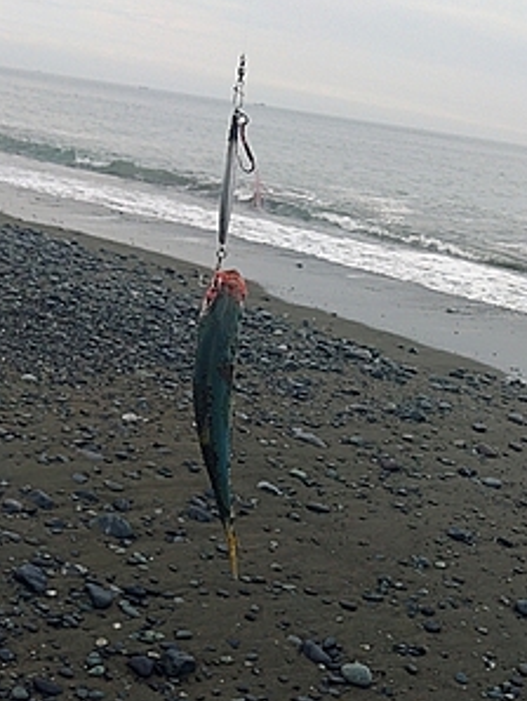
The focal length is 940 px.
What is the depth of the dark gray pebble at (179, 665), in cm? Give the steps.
Edge pixels: (158, 663), (196, 663)
Actual size ≈ 19.9 cm
Size in the image = 196 − 158 = 38 px
Distance = focal length × actual size ÷ size in the image = 940 × 19.9 ÷ 38 = 492.3 cm
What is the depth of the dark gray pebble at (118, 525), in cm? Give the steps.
Edge pixels: (98, 517), (135, 538)
Actual size ≈ 28.0 cm
Size in the image = √((135 − 98)² + (538 − 517)²) = 43 px
Distance = focal length × actual size ÷ size in the image = 940 × 28.0 ÷ 43 = 612.1 cm
